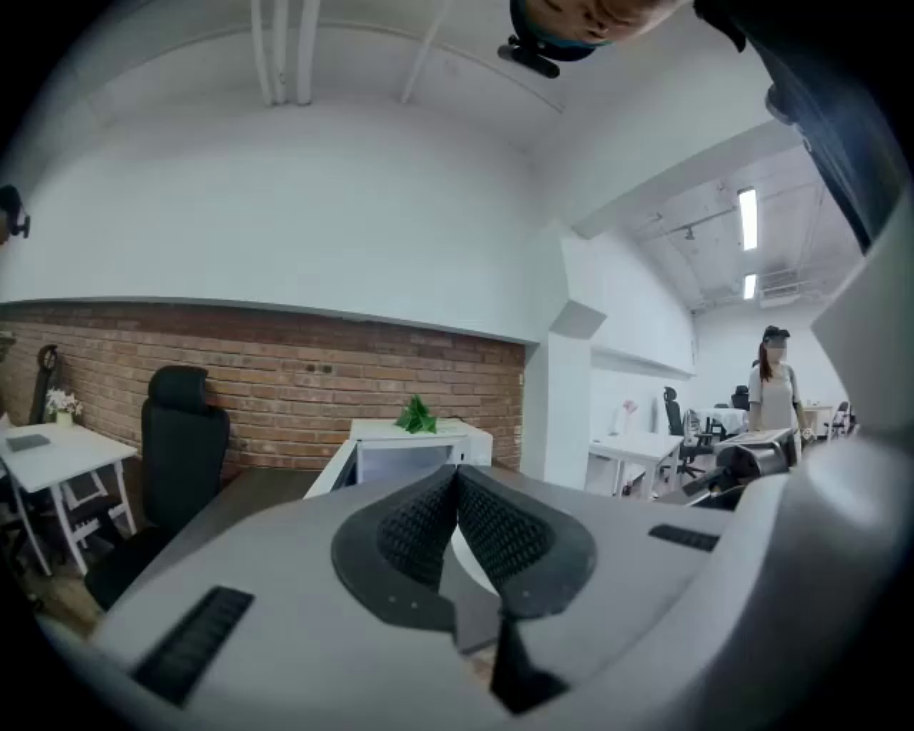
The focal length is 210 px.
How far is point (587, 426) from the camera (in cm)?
119.8
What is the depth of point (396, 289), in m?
0.846
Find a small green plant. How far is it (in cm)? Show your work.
Pixel: (414, 416)
Edges: (404, 408), (436, 430)
Apparent size = √((436 − 404)² + (430 − 408)²) = 39 px
Physical size ≈ 12.7 cm
Distance from the camera = focal length × physical size ÷ apparent size = 210 × 12.7 ÷ 39 = 68.4 cm
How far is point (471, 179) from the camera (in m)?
1.101
